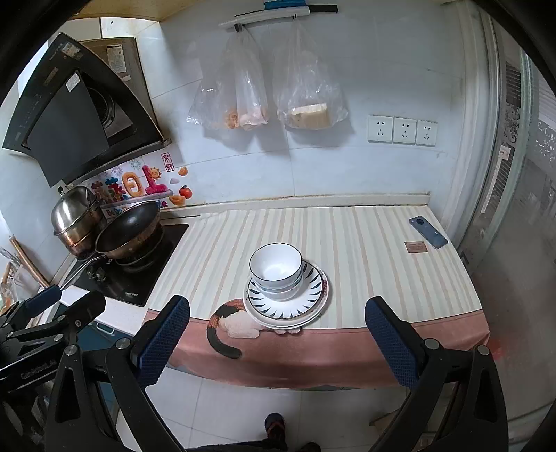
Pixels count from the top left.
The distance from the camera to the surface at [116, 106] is 451 mm.
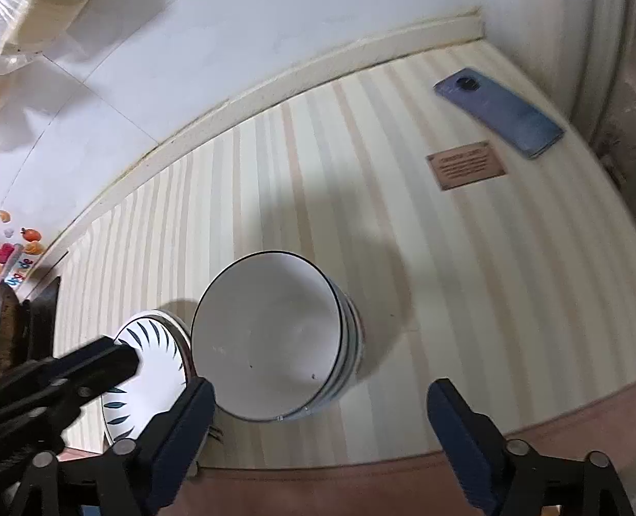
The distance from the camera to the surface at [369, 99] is 370 mm.
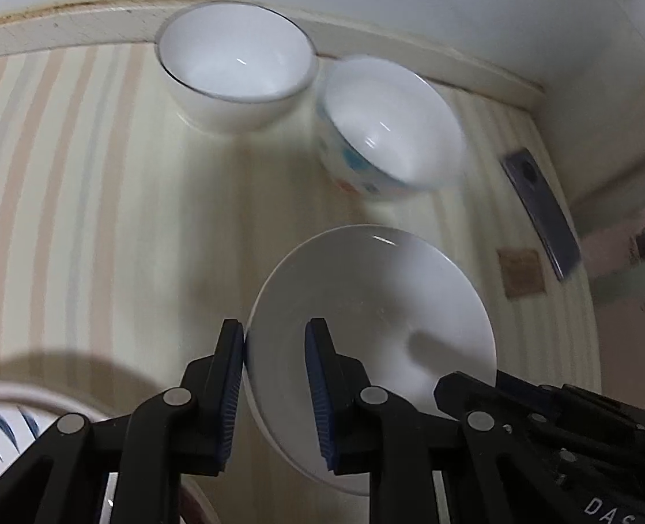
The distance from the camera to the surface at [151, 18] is 224 mm.
